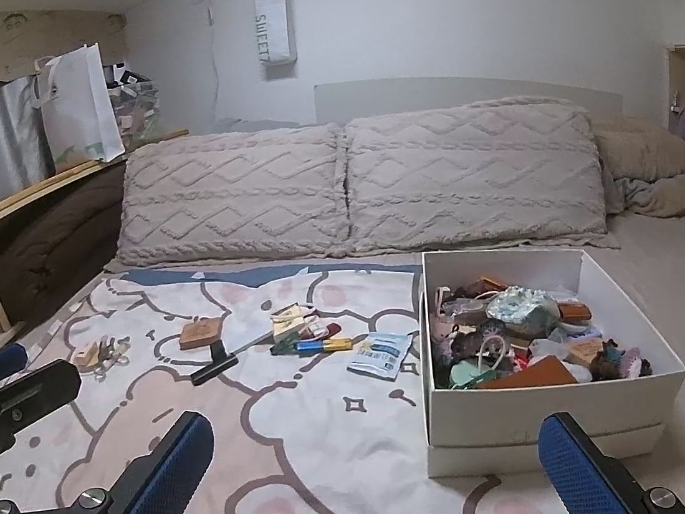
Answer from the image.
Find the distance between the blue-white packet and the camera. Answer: about 52.7 centimetres
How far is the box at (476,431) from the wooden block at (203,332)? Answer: about 48.6 centimetres
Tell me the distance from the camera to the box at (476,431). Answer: about 32.4 centimetres
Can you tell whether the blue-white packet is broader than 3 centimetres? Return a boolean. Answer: true
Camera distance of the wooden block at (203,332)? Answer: about 61.1 centimetres
